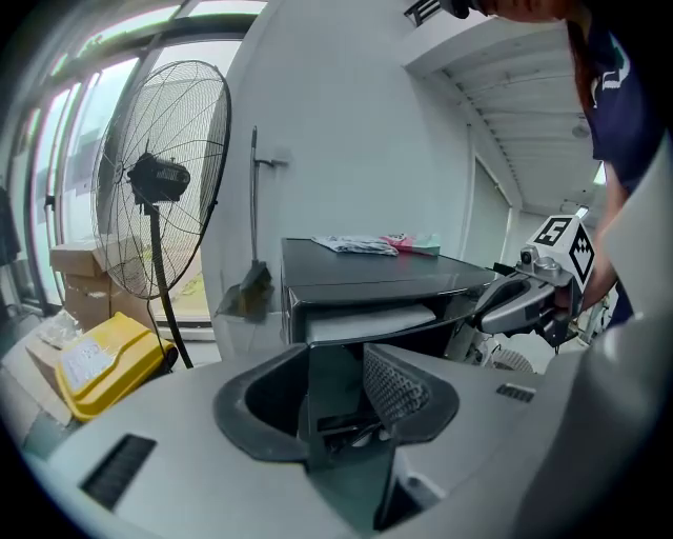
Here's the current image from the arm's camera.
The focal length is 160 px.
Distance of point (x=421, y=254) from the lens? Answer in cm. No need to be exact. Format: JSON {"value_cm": 53}
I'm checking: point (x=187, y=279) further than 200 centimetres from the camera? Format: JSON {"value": false}
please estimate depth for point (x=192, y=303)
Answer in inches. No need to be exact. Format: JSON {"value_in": 43}
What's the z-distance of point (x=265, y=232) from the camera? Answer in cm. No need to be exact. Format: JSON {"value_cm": 77}
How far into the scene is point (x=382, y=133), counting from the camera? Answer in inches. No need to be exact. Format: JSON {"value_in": 34}
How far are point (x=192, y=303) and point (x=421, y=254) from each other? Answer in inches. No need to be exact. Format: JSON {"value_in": 66}
